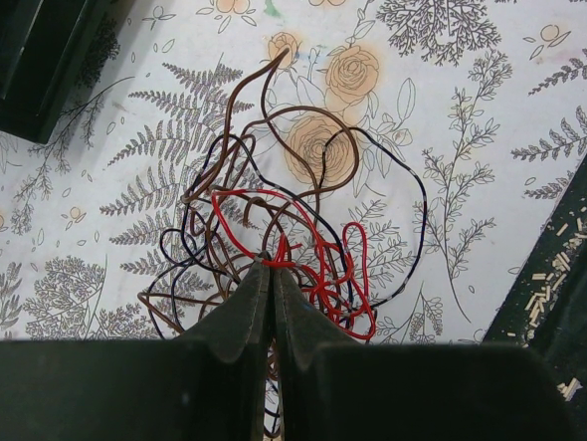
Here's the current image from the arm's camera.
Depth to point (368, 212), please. 20.4 centimetres
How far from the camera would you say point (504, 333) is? 20.8 centimetres
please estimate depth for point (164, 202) 22.7 centimetres
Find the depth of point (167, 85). 22.3 centimetres
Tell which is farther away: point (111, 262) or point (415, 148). Point (111, 262)
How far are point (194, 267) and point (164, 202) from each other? 4.2 centimetres
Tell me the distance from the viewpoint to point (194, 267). 22.5 centimetres
